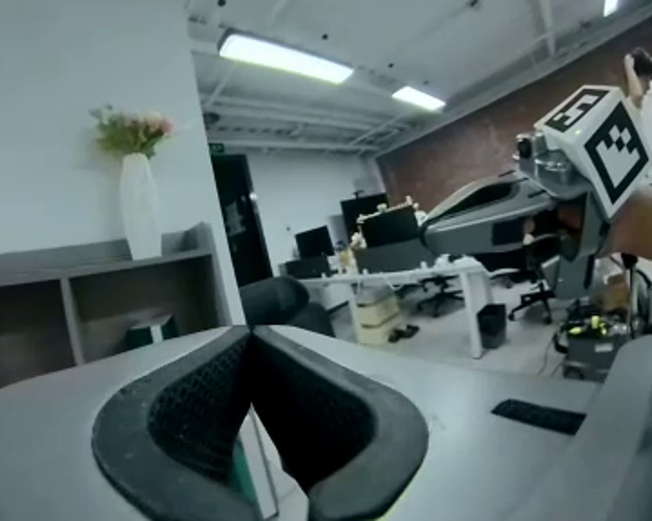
**Question:** For this image, is the camera closer to the surface at (276, 258) or not, when compared with the surface at (434, 191)?
**Answer:** yes

**Question:** Distance of the surface at (238, 164) from the lens (m)? Digits only.
**Answer:** 3.66

**Question:** How much farther from the viewer is the surface at (411, 222) than the surface at (336, 414) (m)? Digits only.
**Answer:** 2.43

**Question:** I wonder if the surface at (453, 97) is further away from the camera than the surface at (251, 236).
**Answer:** yes

**Question:** So how far is the surface at (336, 414) from the surface at (453, 97) (m)? Digits only.
**Answer:** 5.66

